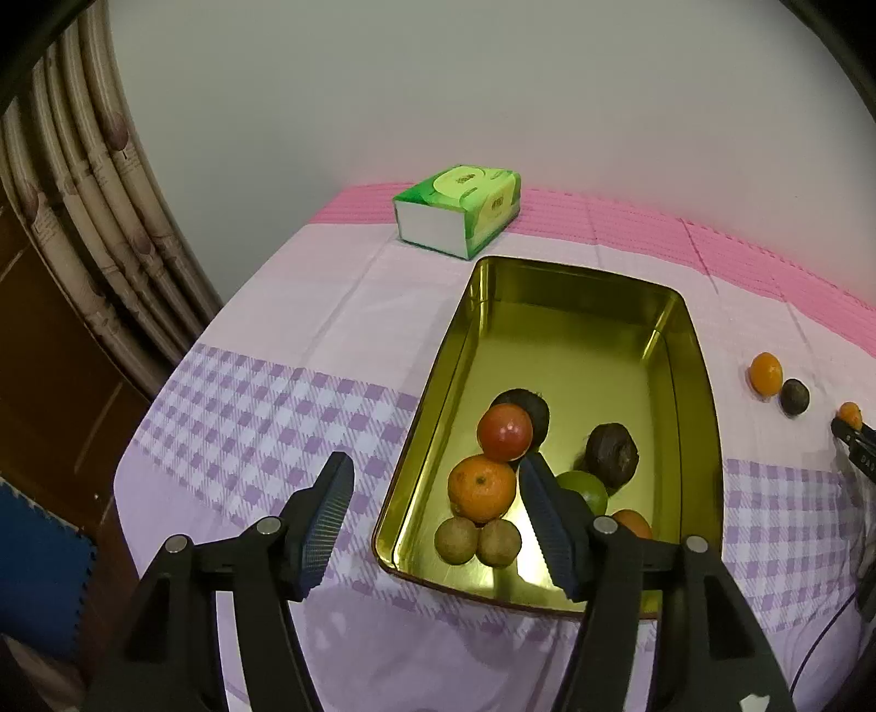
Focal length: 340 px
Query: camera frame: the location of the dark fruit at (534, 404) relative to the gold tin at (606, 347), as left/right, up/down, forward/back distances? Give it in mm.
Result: Left by 82 mm; down by 39 mm; back by 60 mm
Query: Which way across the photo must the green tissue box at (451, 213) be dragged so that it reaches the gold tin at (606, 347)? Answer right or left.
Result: Right
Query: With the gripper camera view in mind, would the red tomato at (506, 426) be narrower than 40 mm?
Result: Yes
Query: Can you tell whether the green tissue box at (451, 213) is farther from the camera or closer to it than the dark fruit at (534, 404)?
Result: Farther
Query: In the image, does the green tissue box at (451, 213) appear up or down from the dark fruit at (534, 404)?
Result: Up
